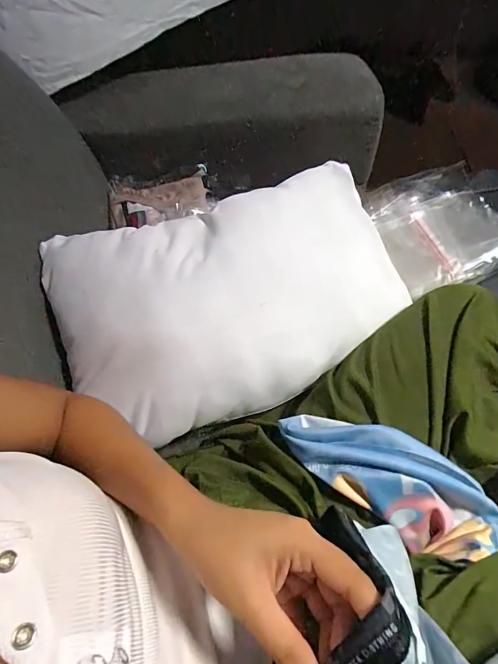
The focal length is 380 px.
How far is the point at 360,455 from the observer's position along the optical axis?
1.291 ft

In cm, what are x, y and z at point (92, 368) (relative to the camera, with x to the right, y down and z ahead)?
(-17.0, 4.0, 41.8)

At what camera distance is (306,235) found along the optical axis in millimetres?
509

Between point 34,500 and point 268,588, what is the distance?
0.447 feet

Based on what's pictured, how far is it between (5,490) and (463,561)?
1.394ft

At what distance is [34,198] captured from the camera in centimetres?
63.0

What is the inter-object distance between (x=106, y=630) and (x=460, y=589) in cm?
32.6

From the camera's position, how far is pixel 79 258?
444mm

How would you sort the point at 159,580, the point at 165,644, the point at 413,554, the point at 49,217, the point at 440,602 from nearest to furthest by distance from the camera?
the point at 165,644 < the point at 159,580 < the point at 440,602 < the point at 413,554 < the point at 49,217

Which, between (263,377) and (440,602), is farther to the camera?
(263,377)

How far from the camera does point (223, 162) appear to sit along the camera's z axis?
695 millimetres

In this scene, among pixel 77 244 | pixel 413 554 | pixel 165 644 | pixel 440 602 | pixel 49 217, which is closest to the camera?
pixel 165 644

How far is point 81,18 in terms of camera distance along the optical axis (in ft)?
1.811

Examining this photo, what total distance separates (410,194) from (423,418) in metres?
0.389

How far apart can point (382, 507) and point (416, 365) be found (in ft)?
0.546

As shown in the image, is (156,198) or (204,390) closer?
(204,390)

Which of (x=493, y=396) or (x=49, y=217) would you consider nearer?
(x=493, y=396)

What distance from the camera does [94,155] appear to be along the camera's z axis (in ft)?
2.187

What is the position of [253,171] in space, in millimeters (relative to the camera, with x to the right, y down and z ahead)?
(8, -302, 724)

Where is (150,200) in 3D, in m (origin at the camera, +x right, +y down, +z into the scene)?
(-0.174, -0.231, 0.673)

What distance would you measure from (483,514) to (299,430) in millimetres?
235

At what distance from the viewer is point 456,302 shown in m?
0.445

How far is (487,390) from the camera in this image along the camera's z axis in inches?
16.33
